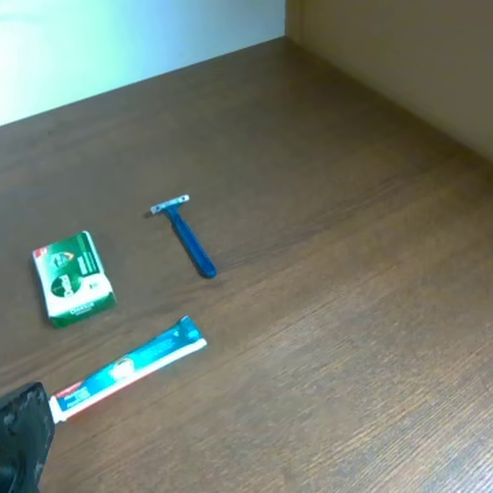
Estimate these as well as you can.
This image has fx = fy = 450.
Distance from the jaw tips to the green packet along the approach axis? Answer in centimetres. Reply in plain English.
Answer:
27.7cm more.
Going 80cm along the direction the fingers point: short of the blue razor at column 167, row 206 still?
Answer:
No
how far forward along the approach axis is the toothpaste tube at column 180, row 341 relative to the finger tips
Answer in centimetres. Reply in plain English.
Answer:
Close to 24.2cm.
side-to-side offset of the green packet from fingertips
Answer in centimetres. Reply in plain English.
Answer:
That's 17.0cm left.
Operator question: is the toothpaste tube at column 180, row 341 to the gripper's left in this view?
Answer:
Yes
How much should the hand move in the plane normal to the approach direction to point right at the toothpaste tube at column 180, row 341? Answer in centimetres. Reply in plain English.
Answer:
The gripper should go 7.3cm left and 16.4cm down.
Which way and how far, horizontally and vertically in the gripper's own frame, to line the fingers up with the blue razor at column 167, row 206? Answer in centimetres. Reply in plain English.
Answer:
The gripper should go 11.0cm left and 9.6cm down.
